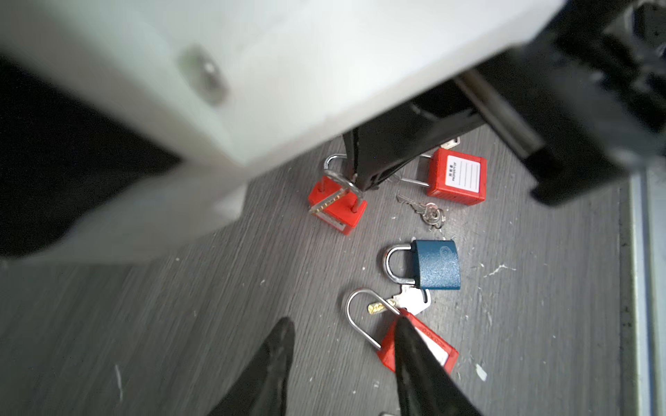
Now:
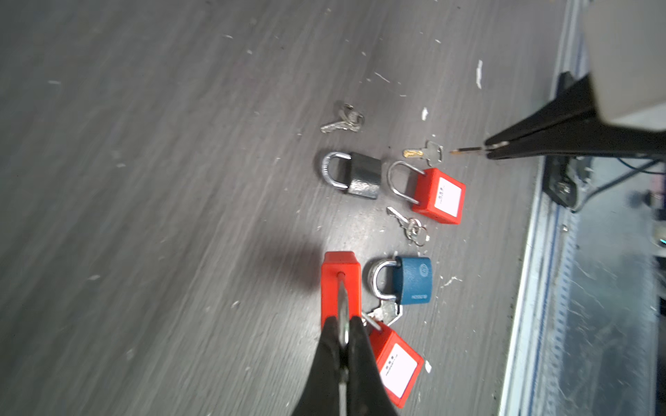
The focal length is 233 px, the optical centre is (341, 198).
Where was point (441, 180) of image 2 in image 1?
[450, 158]
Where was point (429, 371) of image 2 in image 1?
[484, 379]
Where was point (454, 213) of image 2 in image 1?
[474, 189]
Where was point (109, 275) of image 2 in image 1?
[185, 257]
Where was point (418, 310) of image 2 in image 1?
[454, 301]
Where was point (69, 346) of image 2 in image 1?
[164, 303]
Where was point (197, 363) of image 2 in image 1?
[236, 326]
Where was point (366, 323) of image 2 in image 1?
[384, 307]
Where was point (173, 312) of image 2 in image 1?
[220, 285]
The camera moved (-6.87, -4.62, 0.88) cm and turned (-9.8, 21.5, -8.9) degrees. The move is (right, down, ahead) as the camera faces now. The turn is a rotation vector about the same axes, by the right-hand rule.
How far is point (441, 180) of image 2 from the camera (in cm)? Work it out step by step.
Match in image 1: (450, 158)
Lens distortion: small
With the camera's turn undone = (450, 158) rotated by (9.8, -21.5, 8.9) degrees = (365, 131)
Disparity in x = 365 − 441 = -76 px
Pixels from centre = 365 − 341 = 24 px
Depth = (focal length × move right − pixels from centre × move ahead) / disparity = (233 × (-6.87) − 24 × 0.88) / (-76) = (-1600.71 − 21.12) / (-76) = -1621.83 / (-76) = 21.3 cm
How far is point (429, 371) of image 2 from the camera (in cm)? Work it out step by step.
Match in image 1: (484, 379)
Lens distortion: small, but non-square pixels can throw off triangulation
Estimated depth ≈ 22.2 cm
